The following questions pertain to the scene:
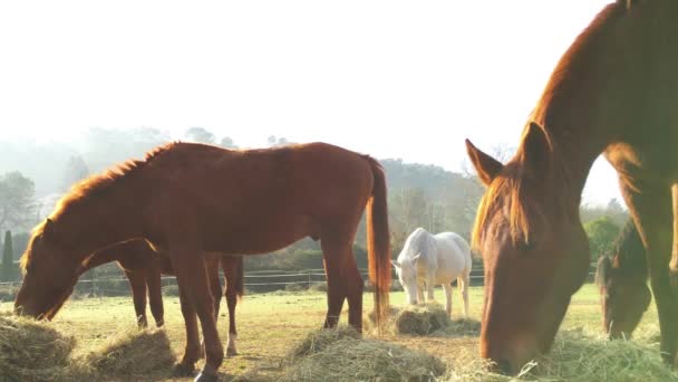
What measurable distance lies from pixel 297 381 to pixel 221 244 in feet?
5.55

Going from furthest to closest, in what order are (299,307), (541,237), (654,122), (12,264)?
(12,264)
(299,307)
(654,122)
(541,237)

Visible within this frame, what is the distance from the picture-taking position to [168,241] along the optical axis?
5.54m

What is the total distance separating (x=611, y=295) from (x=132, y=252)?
17.8ft

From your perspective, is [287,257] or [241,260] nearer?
[241,260]

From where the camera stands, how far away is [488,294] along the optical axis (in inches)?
117

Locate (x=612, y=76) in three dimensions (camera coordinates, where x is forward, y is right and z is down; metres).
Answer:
(3.74, 1.67, -0.70)

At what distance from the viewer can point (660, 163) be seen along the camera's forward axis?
3945 mm

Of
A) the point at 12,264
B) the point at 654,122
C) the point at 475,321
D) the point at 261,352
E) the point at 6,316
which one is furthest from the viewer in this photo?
the point at 12,264

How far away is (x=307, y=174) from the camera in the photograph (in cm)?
604

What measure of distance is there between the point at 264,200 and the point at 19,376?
8.39ft

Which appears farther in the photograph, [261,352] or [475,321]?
[475,321]

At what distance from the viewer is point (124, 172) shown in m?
6.08

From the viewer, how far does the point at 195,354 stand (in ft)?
19.5

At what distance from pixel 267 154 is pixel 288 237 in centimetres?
85

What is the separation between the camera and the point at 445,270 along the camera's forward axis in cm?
1443

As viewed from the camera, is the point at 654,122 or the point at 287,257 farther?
the point at 287,257

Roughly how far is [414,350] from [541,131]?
8.13ft

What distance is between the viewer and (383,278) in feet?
21.5

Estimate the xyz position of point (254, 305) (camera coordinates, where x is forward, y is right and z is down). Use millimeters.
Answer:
(17609, -2420, 3285)

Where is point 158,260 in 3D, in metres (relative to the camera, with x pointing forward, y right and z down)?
(7.54, -2.22, 0.86)

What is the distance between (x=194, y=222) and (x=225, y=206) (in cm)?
34

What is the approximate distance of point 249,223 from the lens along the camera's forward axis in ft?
19.1
